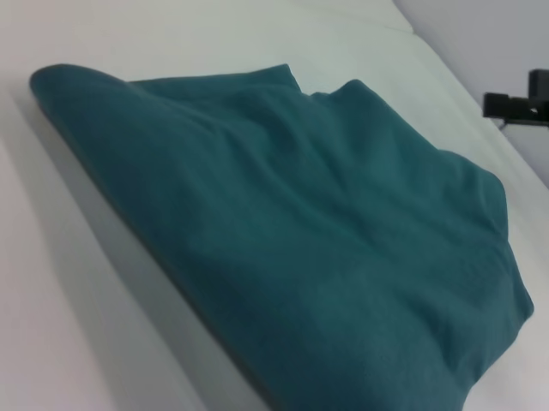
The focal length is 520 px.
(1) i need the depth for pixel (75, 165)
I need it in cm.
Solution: 23.6 centimeters
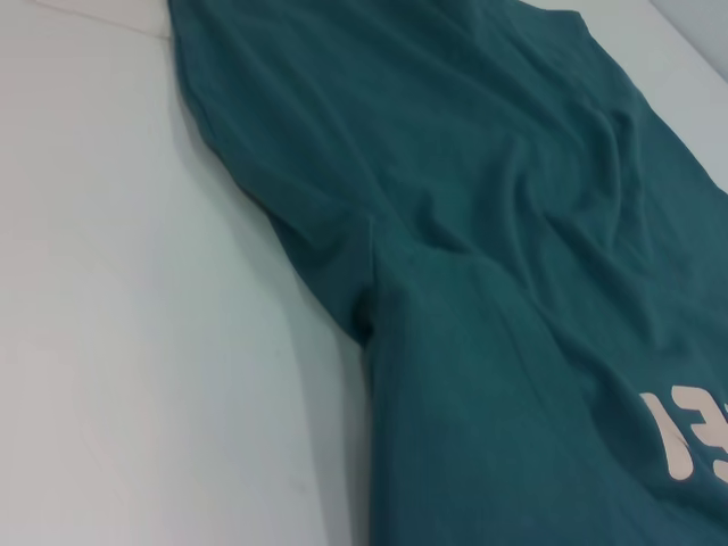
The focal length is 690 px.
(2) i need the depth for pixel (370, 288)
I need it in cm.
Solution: 25.2 centimeters
